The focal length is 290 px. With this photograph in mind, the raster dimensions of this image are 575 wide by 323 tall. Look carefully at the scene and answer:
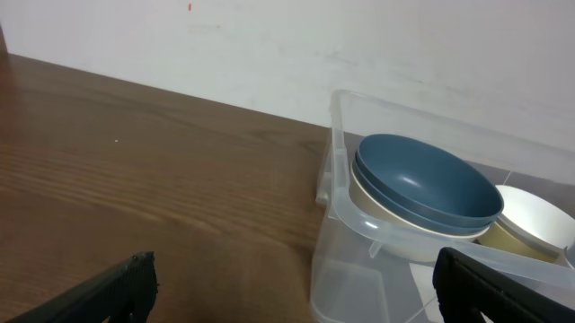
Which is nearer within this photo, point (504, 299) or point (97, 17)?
point (504, 299)

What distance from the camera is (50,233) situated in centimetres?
27.0

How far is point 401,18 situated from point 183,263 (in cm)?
51.2

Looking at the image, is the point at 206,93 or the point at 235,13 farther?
the point at 206,93

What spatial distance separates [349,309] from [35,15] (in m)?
0.722

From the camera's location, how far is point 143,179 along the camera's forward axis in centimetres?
36.0

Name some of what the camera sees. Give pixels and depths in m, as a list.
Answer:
- white wall (360,36): 0.526 m
- blue bowl (427,187): 0.392 m

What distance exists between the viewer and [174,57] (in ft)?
1.856

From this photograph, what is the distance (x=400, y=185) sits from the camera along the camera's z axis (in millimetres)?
392

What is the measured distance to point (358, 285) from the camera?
0.209m

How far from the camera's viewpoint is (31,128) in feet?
1.292

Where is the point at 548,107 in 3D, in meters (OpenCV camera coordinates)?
(0.511, -0.109, 0.570)

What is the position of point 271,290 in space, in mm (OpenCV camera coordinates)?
(-17, 121, 274)

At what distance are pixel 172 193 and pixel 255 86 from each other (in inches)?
12.21

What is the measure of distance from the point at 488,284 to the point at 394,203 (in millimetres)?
227

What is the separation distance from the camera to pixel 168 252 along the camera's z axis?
0.283 meters

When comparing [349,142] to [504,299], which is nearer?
[504,299]

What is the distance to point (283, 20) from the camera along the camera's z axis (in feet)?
1.706
